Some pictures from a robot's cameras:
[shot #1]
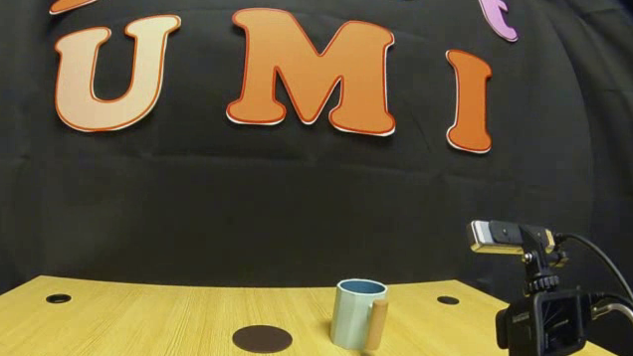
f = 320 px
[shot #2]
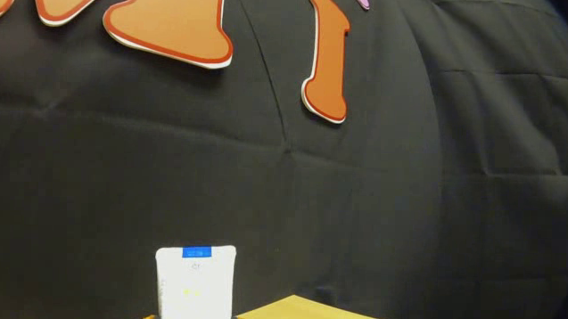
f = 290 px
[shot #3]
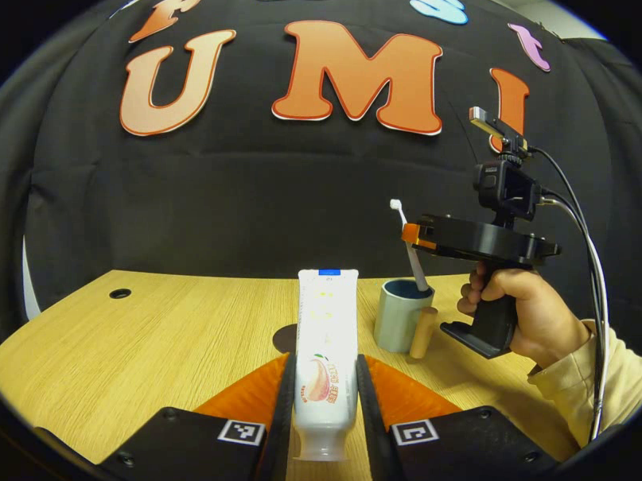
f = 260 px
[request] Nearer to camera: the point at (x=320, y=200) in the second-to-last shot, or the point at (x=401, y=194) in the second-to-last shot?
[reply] Should be the point at (x=320, y=200) in the second-to-last shot.
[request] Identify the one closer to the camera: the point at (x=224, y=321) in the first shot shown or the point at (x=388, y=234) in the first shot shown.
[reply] The point at (x=224, y=321) in the first shot shown.
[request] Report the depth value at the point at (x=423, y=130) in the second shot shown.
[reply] About 83.9 cm from the camera.
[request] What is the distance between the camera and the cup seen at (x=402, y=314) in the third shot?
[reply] Somewhere near 31.5 cm.
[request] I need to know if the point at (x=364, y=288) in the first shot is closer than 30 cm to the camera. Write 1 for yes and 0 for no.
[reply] 0
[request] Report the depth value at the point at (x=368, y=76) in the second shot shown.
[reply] 69.0 cm from the camera.
